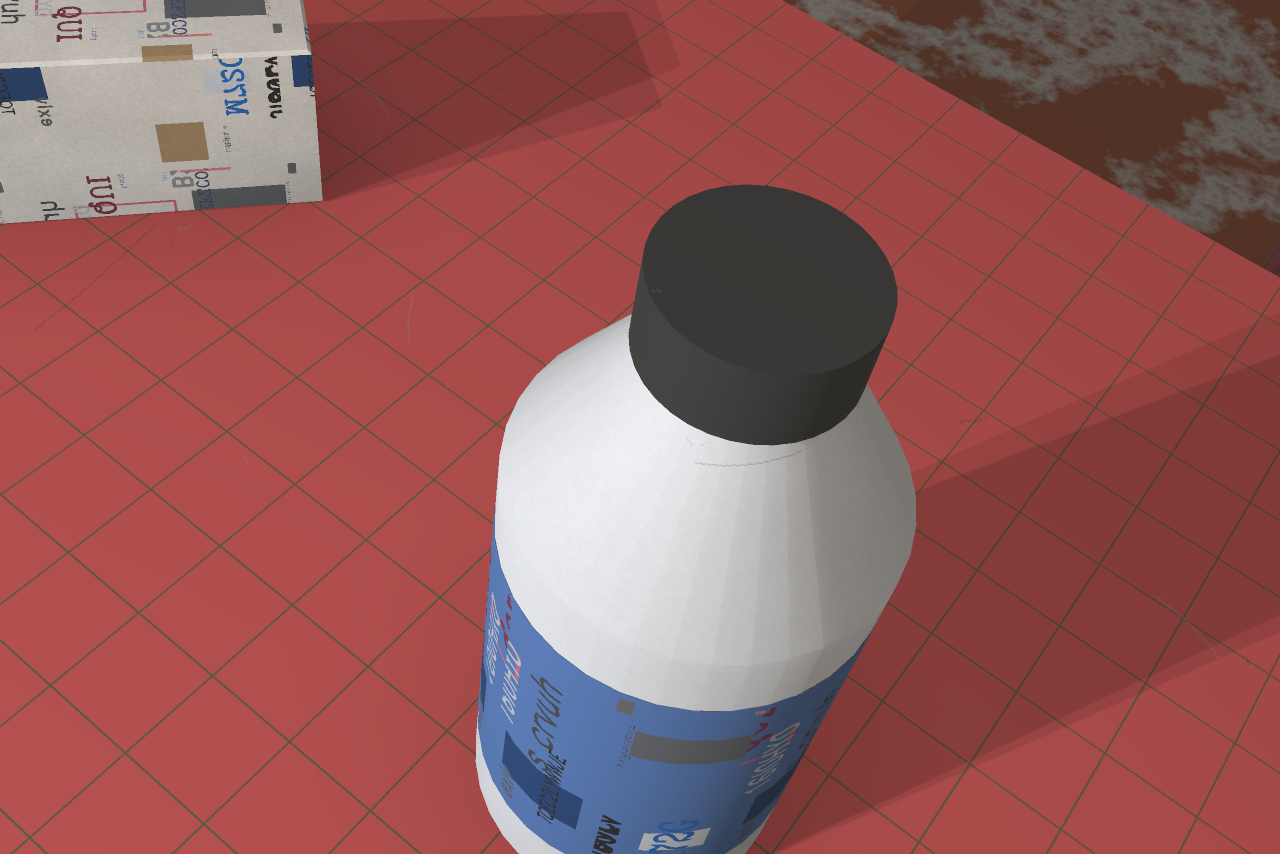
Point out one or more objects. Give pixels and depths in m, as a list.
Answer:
- bottle [692,536]: 0.165 m

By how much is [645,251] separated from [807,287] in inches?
0.75

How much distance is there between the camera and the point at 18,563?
0.268 meters

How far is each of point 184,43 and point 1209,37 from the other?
1843 millimetres

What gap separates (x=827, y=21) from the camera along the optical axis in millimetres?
1761

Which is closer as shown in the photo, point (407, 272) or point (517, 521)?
point (517, 521)

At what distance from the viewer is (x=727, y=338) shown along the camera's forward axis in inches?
5.89

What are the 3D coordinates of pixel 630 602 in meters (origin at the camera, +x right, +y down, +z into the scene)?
(-0.001, 0.022, 0.169)

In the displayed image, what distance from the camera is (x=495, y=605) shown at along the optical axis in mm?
201

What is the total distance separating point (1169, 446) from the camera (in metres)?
0.327

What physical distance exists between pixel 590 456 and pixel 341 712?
11.4cm

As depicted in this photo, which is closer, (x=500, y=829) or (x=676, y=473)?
(x=676, y=473)

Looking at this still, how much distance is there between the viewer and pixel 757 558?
0.544 feet

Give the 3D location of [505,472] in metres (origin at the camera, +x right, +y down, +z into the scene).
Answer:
(-0.018, 0.006, 0.183)

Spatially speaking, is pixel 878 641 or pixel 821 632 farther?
pixel 878 641

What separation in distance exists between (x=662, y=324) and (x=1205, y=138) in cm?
175.6

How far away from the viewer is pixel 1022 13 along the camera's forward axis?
1.830 m

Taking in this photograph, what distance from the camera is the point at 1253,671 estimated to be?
29.1 cm
